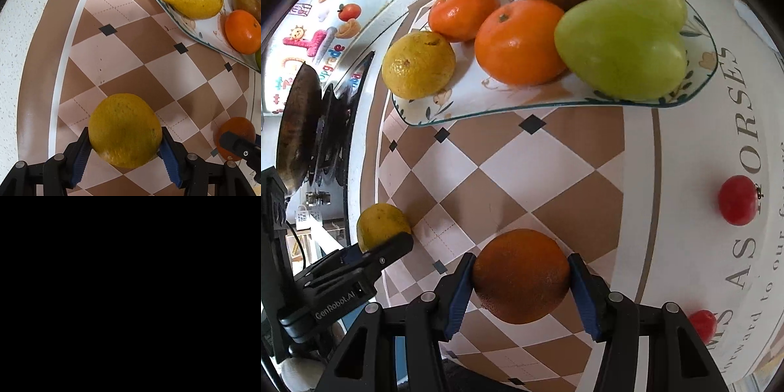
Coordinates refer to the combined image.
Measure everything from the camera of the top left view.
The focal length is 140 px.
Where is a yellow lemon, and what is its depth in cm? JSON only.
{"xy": [125, 130], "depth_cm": 8.6}
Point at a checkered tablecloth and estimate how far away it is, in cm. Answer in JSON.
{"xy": [123, 55], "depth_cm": 14.4}
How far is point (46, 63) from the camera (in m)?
0.136
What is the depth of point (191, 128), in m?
0.153
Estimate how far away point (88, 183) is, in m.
0.142
